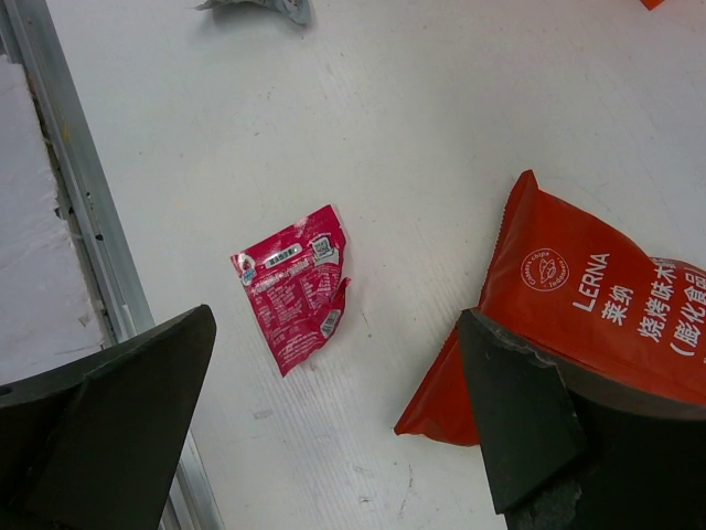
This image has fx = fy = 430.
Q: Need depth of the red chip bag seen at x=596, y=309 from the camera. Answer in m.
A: The camera is 0.224 m from the red chip bag seen at x=596, y=309.
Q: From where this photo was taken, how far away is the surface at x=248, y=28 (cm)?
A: Looks like 36.2 cm.
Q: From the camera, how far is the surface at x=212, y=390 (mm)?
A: 327 mm or so.
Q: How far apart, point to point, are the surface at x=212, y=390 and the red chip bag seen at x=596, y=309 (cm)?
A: I'd say 26.5 cm.
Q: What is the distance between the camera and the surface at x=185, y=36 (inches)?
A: It's 14.5 in away.
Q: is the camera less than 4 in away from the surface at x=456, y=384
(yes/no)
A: No.
